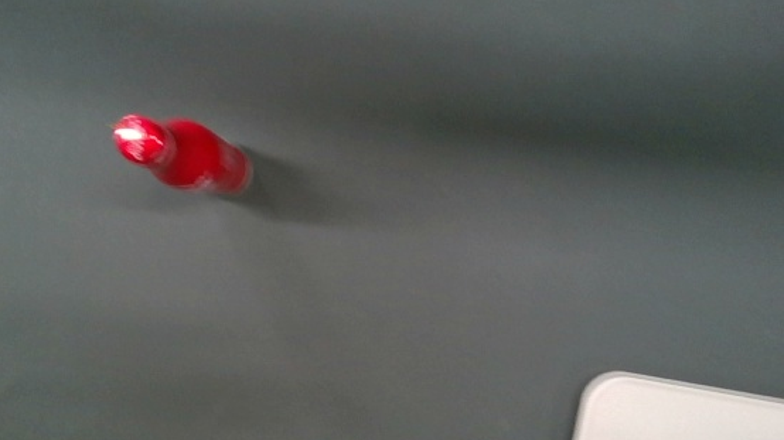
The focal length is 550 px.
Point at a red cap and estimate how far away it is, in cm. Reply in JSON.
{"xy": [140, 139], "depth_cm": 34.2}
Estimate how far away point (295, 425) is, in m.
0.521
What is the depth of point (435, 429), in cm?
51.6
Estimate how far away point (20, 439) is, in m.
0.533
